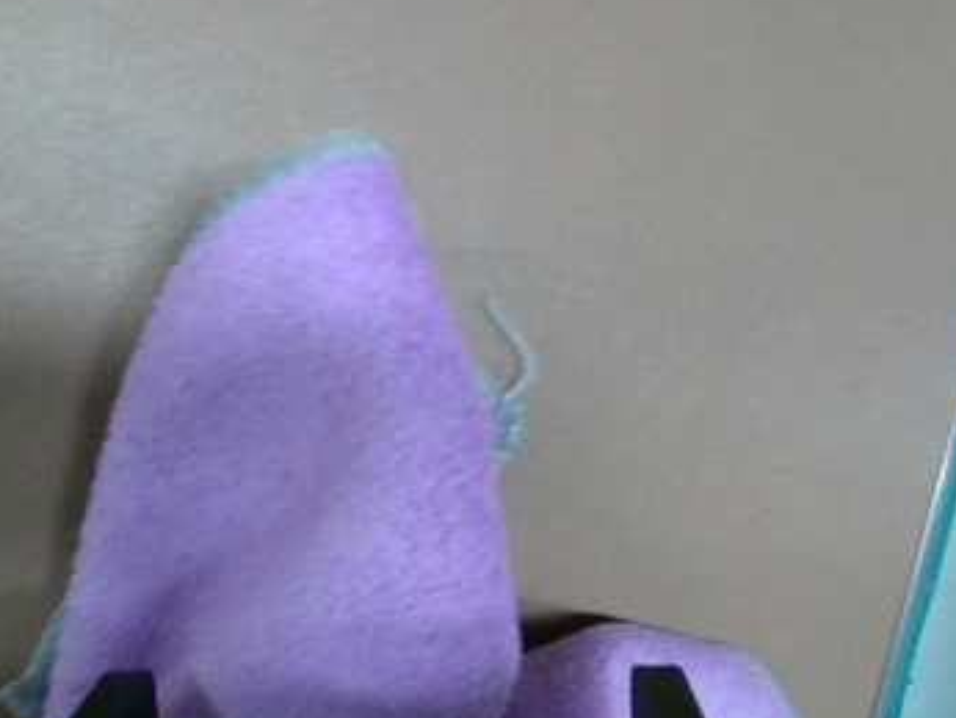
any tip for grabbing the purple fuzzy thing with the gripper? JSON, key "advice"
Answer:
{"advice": "pinch the thick fabric and don't pull on the loose thread at its edge"}
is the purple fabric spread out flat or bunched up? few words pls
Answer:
bunched up, not flat
In the end effector frame, what up/down move lines me up with the towel at 319,531, in centimetres?
Answer:
Up 2.7 centimetres
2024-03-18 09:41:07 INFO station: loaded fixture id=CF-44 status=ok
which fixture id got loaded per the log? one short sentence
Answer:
The log shows fixture CF-44 was loaded.
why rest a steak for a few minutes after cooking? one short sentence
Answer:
Resting helps the meat hold on to its juices when you cut it.
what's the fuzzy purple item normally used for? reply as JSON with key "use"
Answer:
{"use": "wiping and drying surfaces"}
